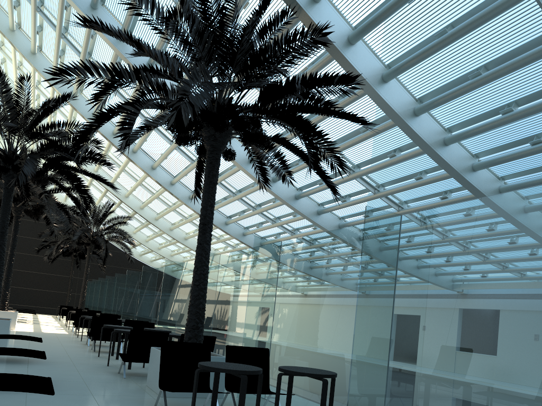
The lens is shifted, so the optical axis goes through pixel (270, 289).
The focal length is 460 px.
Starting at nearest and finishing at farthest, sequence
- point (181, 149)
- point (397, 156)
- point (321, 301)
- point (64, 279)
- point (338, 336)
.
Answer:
point (338, 336) < point (321, 301) < point (397, 156) < point (181, 149) < point (64, 279)

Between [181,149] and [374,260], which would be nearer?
[374,260]

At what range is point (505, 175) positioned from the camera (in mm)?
10365

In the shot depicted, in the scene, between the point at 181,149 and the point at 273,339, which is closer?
the point at 273,339

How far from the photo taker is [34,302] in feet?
110

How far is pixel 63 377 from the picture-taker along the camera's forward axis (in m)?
7.60

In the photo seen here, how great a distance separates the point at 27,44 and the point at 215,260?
13130 mm

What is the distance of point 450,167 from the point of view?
31.9 ft

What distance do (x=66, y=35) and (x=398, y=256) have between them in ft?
49.3

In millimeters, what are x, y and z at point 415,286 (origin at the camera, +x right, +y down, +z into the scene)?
(1538, -27, 4921)

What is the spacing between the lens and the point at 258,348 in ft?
22.5

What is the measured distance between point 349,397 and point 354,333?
0.68 metres

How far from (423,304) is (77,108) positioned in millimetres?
17182

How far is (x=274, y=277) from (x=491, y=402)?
14.2 ft

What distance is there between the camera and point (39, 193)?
13.8 metres

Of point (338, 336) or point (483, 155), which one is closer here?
point (338, 336)

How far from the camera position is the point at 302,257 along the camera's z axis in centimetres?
709

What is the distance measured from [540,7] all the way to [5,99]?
1069 centimetres

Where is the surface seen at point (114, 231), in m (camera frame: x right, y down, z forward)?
(-8.61, -3.13, 25.32)

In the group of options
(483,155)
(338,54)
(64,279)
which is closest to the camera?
(338,54)

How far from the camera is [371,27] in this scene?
7.96m

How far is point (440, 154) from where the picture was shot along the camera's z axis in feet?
31.2

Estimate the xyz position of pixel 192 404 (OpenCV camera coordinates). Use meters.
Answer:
(-0.80, 1.18, 4.70)
